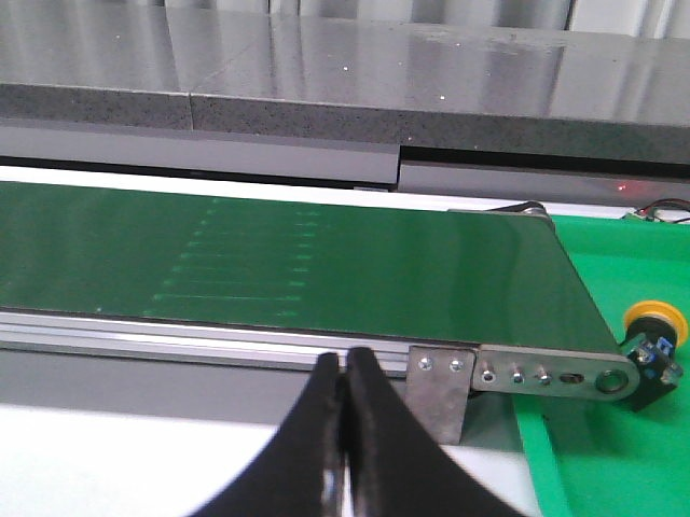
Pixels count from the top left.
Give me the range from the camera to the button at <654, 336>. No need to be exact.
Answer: 34 cm.
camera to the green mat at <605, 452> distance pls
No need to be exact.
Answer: 30 cm.
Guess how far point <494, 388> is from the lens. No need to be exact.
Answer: 28 cm.
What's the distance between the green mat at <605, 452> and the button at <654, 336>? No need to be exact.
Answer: 8 cm.
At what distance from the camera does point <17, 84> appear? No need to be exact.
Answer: 55 cm.
